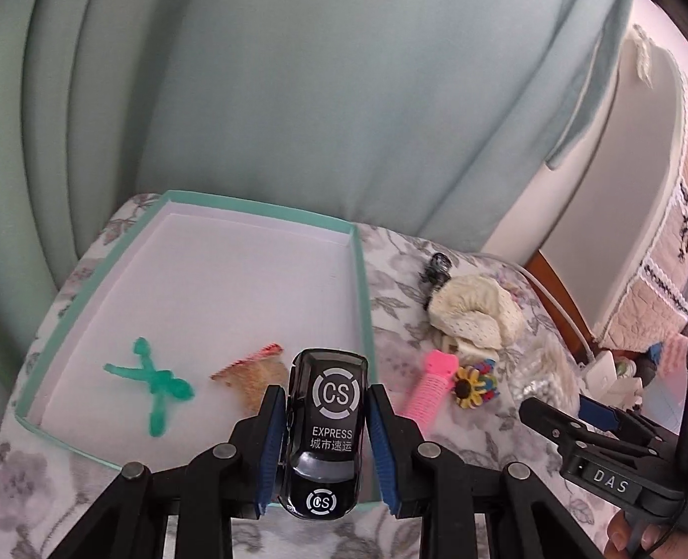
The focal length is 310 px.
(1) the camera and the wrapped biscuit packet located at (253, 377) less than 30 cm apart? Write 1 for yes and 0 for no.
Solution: 1
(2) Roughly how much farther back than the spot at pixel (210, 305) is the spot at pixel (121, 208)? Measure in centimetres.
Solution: about 6.4 cm
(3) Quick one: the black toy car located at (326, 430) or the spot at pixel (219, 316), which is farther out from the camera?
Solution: the spot at pixel (219, 316)
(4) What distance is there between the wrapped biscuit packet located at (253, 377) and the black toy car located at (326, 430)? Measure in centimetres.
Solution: about 9.4 cm
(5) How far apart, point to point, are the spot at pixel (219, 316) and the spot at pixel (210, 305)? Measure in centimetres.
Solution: about 1.5 cm
